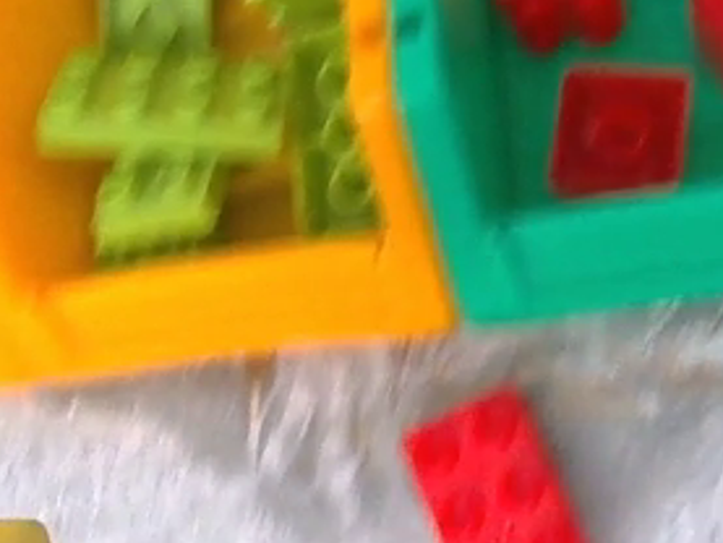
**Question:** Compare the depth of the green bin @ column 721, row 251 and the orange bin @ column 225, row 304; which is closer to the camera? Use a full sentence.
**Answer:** Comparing the green bin @ column 721, row 251 and the orange bin @ column 225, row 304, the smaller distance from the camera belongs to the green bin.

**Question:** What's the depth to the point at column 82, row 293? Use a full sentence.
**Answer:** From where the picture was taken, the point at column 82, row 293 is about 26.7 centimeters away.

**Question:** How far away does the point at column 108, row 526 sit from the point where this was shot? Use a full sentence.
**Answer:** The distance between the lens and the point at column 108, row 526 is 30.2 centimeters.

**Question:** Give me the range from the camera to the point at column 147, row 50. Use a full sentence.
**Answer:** Measured from the camera, the point at column 147, row 50 is 30.5 centimeters away.

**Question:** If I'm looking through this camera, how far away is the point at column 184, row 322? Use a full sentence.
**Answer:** The point at column 184, row 322 sits 26.1 centimeters from the camera.

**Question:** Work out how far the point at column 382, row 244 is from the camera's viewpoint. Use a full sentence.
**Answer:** The range from the camera to the point at column 382, row 244 is 24.1 centimeters.

